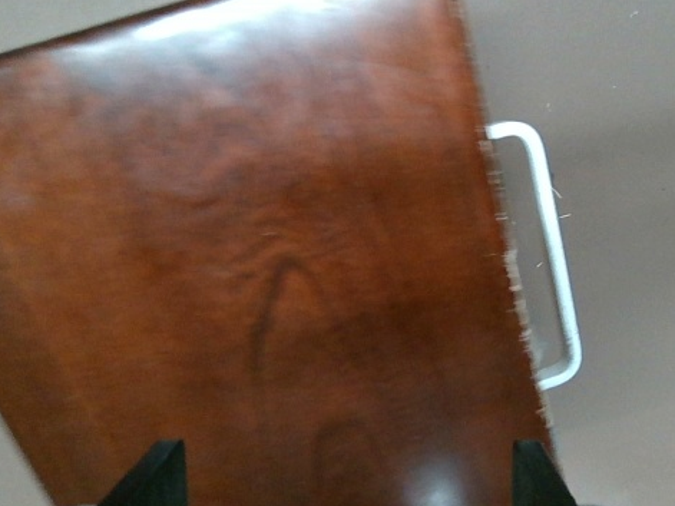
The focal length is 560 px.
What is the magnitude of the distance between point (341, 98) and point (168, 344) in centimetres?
13.9

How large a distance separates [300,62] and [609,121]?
1.032 feet

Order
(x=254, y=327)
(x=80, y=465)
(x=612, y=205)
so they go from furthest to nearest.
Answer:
(x=612, y=205) → (x=80, y=465) → (x=254, y=327)

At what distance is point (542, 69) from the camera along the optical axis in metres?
0.422

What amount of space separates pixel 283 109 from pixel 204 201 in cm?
5.3

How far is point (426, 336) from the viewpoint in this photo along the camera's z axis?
10.43 inches

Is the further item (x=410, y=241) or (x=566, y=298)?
(x=566, y=298)

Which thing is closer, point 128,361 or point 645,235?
point 128,361

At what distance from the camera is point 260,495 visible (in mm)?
294

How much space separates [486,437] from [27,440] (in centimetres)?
22.8

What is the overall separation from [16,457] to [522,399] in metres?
0.486

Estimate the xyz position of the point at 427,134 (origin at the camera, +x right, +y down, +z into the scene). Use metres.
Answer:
(0.039, -0.051, 0.235)

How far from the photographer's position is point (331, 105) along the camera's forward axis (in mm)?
233

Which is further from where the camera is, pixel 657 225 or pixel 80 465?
pixel 657 225

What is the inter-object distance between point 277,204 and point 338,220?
0.091 ft

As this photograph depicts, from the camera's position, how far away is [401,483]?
0.292m

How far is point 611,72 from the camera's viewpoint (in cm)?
42.1

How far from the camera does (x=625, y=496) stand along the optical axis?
1.795ft

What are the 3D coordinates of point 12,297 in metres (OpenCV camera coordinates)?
(-0.145, 0.020, 0.261)

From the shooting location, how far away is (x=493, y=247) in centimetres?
25.0

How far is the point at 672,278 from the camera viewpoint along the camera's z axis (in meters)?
0.474

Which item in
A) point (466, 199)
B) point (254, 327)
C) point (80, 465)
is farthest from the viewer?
point (80, 465)

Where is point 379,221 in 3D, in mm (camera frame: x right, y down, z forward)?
(19, -14, 248)
